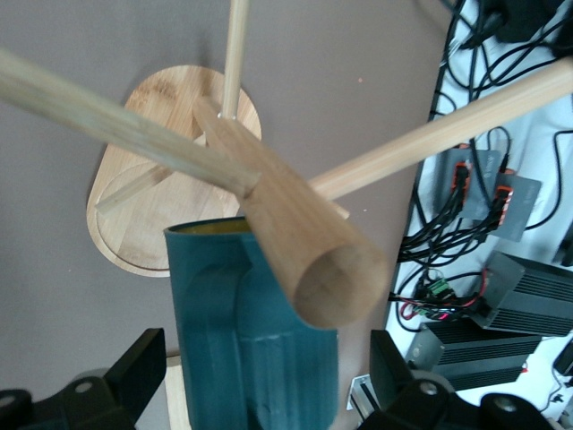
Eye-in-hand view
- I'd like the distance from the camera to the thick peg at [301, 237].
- 8.2 cm
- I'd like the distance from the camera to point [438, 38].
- 37.1 cm
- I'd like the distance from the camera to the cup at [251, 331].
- 11.2 cm
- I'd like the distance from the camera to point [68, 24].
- 26.7 cm
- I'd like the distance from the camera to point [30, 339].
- 36.8 cm
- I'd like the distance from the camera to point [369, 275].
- 7.9 cm
